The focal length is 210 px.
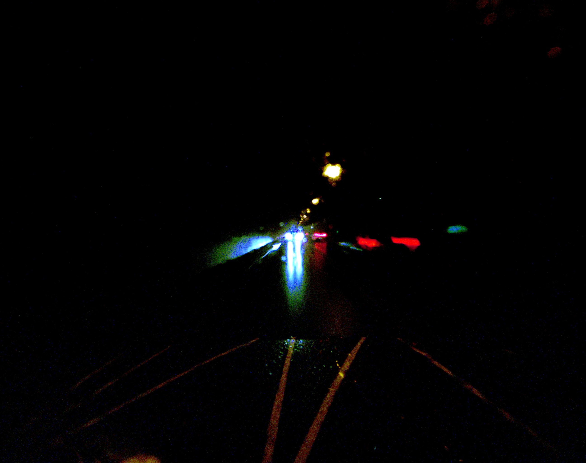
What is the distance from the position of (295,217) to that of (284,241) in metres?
19.6

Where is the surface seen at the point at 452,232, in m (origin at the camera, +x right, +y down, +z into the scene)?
(7.02, -0.07, 9.15)

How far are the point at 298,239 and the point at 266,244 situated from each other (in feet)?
50.2

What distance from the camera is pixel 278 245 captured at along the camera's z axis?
2482 cm

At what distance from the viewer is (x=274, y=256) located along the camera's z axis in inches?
570

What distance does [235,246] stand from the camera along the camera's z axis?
11535mm

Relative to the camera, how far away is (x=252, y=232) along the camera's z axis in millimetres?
16404

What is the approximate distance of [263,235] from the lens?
72.1ft

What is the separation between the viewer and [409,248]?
20.4ft

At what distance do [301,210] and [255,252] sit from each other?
66.0ft

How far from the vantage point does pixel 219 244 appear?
9.28 m

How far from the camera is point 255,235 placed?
695 inches

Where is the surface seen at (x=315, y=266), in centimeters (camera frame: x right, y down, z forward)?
(98, 154, 964)

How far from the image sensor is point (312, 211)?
36.3m

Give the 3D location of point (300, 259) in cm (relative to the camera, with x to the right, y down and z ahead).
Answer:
(35, 148, 1208)
